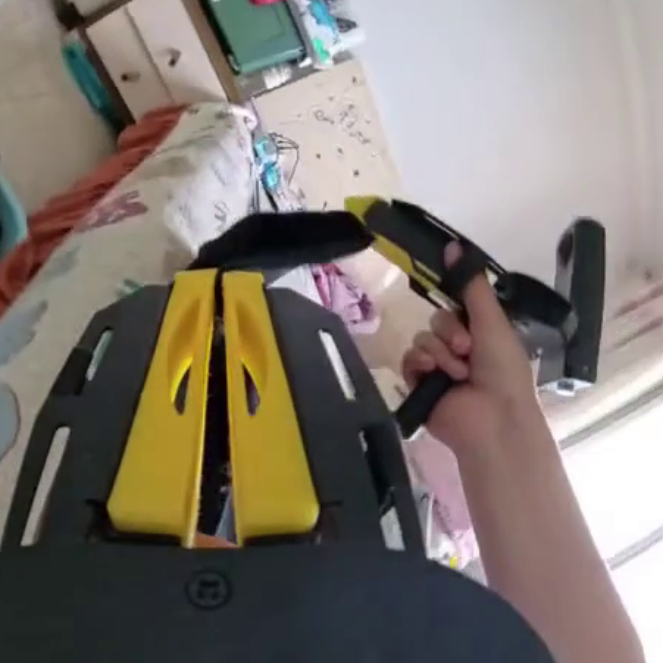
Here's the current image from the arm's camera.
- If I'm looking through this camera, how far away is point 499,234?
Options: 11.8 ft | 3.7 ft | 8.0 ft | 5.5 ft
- 8.0 ft
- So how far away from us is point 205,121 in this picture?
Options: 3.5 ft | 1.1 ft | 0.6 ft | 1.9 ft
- 3.5 ft
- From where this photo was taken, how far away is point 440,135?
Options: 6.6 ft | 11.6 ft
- 6.6 ft
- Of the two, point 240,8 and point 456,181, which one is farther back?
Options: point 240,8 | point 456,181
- point 456,181
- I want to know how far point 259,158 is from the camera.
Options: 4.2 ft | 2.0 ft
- 4.2 ft
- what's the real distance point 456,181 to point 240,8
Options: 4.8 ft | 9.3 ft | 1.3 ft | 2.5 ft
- 4.8 ft
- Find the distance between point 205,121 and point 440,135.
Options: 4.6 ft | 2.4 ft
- 4.6 ft
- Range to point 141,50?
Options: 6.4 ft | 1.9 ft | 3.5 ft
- 3.5 ft
